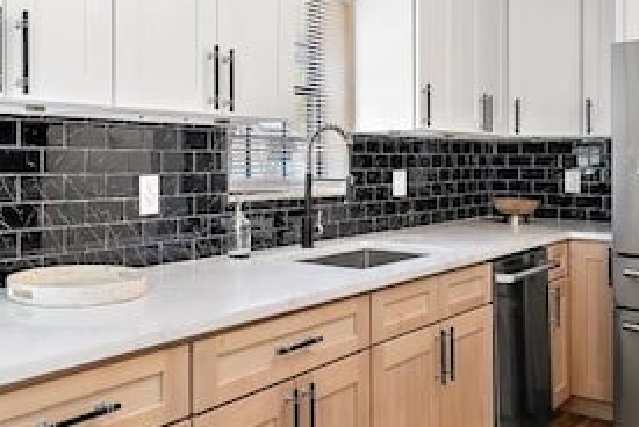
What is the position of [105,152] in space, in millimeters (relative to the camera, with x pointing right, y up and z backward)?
(-662, 190, -2189)

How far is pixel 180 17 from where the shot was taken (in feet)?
6.67

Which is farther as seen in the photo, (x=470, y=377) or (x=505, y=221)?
(x=505, y=221)

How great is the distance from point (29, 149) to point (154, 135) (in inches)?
19.4

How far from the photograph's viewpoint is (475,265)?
9.77 ft

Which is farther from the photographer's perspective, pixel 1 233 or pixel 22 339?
pixel 1 233

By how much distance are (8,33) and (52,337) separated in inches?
27.4

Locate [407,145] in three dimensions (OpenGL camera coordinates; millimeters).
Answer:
(429, 357, -3841)

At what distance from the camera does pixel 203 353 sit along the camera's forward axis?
66.5 inches

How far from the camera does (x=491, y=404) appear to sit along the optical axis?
10.2 feet

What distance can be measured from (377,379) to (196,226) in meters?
0.79

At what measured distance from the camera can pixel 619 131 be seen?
3479mm

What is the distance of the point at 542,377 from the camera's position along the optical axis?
354cm

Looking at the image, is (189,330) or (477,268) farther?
(477,268)

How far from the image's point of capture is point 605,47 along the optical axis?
13.6 ft

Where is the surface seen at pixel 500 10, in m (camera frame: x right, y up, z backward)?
(0.93, 1.08, -4.01)

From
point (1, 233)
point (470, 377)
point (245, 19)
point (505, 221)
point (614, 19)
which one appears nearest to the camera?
point (1, 233)

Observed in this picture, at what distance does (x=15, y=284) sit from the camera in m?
1.77

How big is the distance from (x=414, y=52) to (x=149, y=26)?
161 cm

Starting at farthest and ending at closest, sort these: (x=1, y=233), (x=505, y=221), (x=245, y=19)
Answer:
(x=505, y=221), (x=245, y=19), (x=1, y=233)

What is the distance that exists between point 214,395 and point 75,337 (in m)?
0.41

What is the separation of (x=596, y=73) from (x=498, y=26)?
0.60 meters

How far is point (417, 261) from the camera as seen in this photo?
106 inches
